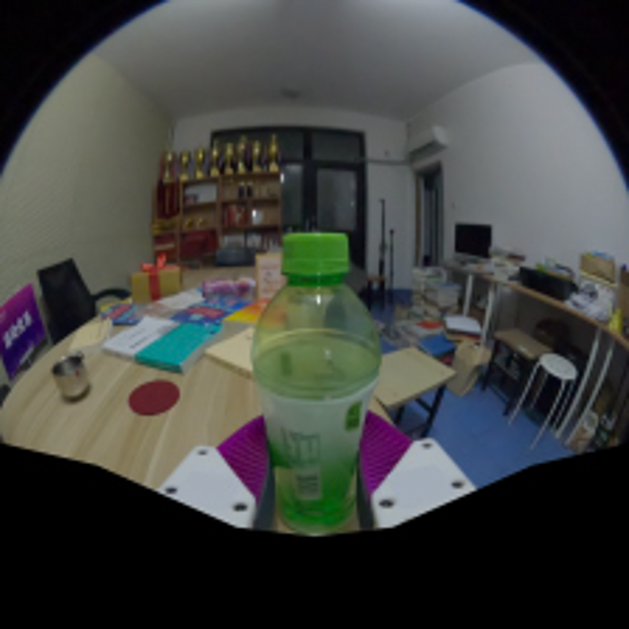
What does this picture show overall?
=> A fisheye view of a cluttered office, with a bottle held up close between purple gripper fingers and a wooden table, shelves of trophies and a desk behind it.
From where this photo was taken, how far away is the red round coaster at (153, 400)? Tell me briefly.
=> It's roughly 28.0 cm from the lens.
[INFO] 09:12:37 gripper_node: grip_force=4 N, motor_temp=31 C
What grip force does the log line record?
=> The log line records a grip force of 4 N.
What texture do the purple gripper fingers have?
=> Ribbed, with fine parallel ridges
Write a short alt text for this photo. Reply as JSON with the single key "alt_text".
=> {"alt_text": "A gripper holding a green-capped plastic bottle in a cluttered office"}
